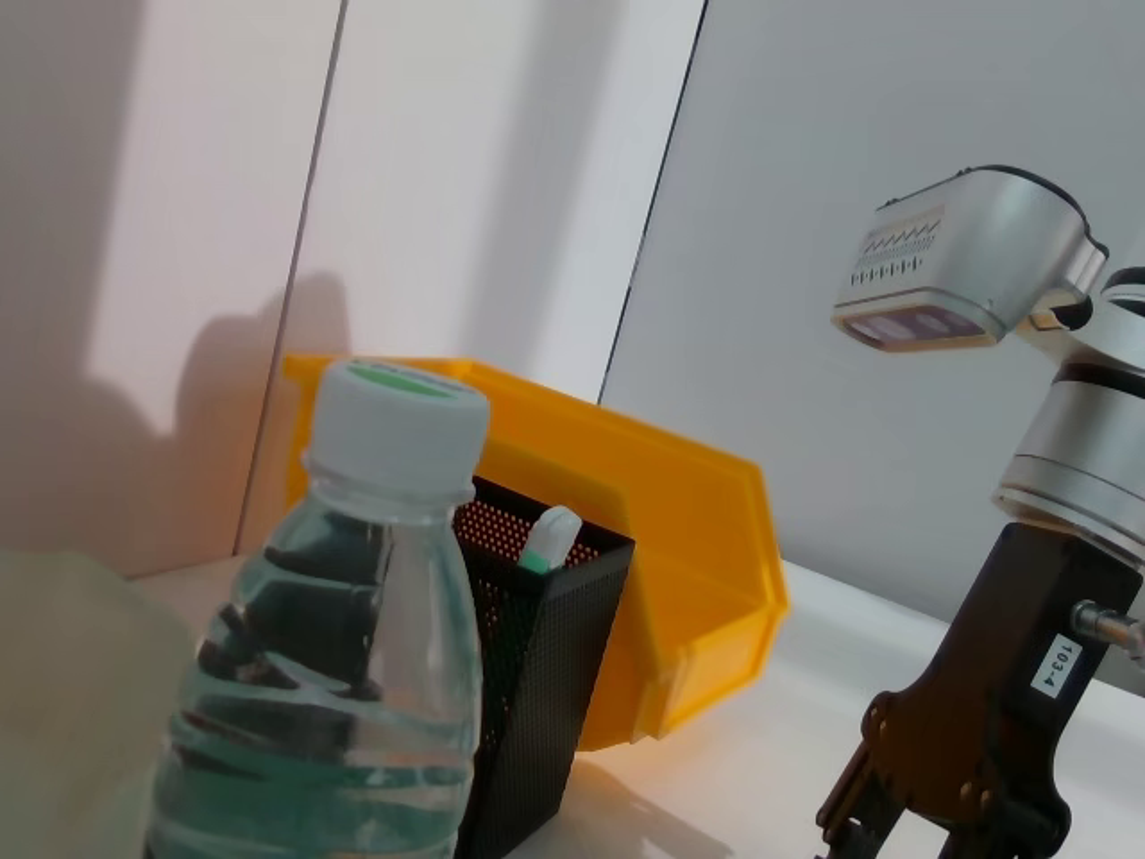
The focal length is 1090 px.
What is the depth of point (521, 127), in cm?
65.8
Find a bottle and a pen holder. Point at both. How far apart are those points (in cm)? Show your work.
Bottle: at (324, 732), depth ~ 19.4 cm
Pen holder: at (542, 621), depth ~ 33.0 cm
Difference across the image ~ 3.7 cm
Depth difference = 33.0 - 19.4 = 13.6 cm
Straight-line distance = sqrt(difference across the image**2 + depth difference**2) = sqrt(3.7**2 + 13.6**2) = 14.1 cm
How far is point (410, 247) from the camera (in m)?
0.602
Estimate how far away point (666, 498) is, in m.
0.531
